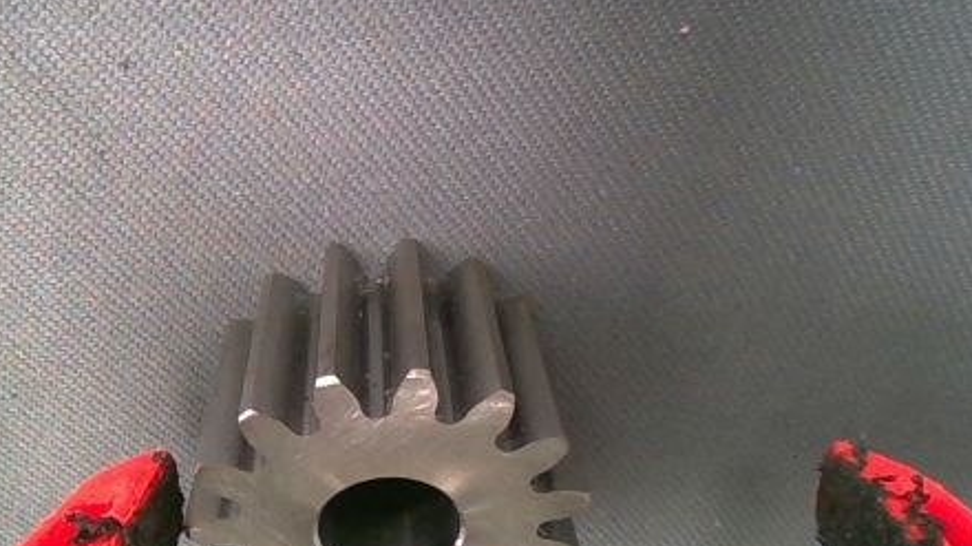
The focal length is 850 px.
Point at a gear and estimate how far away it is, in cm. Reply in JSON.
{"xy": [367, 509], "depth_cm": 9.6}
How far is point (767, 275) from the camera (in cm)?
10.5
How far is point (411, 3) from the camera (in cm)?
8.5
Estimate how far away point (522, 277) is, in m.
0.102
